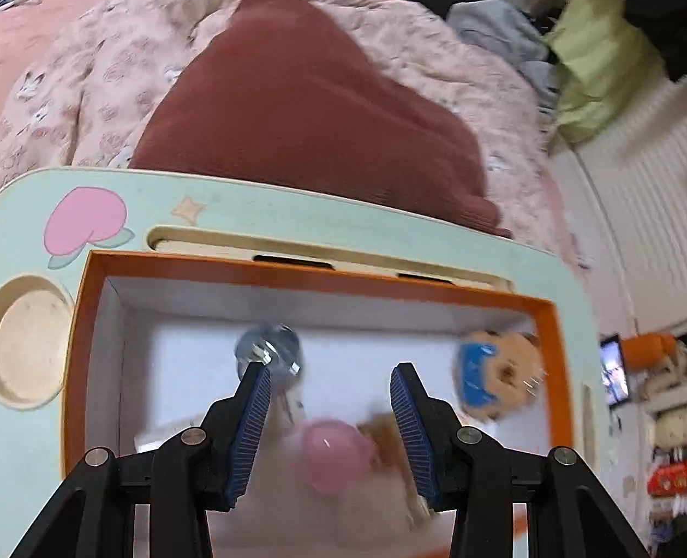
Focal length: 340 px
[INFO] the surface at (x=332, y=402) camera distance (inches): 7
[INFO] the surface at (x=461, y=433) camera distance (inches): 3
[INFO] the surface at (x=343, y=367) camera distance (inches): 7
